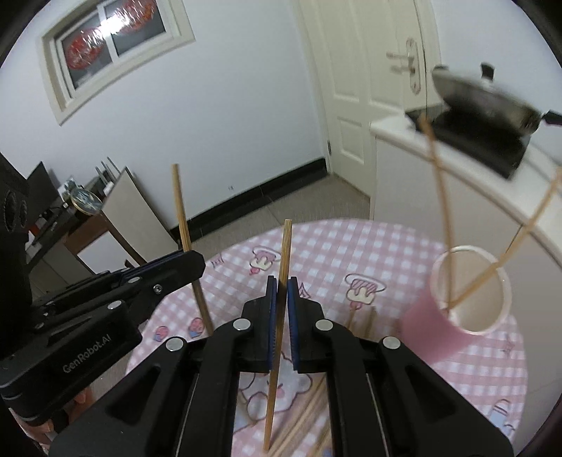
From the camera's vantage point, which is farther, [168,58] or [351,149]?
[351,149]

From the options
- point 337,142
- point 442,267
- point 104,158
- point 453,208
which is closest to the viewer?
point 442,267

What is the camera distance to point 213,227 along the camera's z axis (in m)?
1.561

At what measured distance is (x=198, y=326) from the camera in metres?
0.266

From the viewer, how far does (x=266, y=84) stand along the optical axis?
119.0cm

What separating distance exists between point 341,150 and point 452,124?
118.2 cm

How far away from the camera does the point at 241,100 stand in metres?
1.201

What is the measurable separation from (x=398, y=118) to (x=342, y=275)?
448 millimetres

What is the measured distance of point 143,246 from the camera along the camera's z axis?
97.2 centimetres

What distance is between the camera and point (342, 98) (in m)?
1.106

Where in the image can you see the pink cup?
[469,302]

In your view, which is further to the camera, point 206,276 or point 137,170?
point 137,170

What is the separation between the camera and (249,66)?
107.7cm

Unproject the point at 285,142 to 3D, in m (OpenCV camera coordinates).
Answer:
(0.040, -0.632, 1.503)

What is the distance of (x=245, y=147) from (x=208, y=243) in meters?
0.709

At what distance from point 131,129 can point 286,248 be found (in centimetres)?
142.1

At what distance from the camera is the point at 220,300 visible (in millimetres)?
292

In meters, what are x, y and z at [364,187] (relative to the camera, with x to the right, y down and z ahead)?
(0.580, -0.293, 1.411)
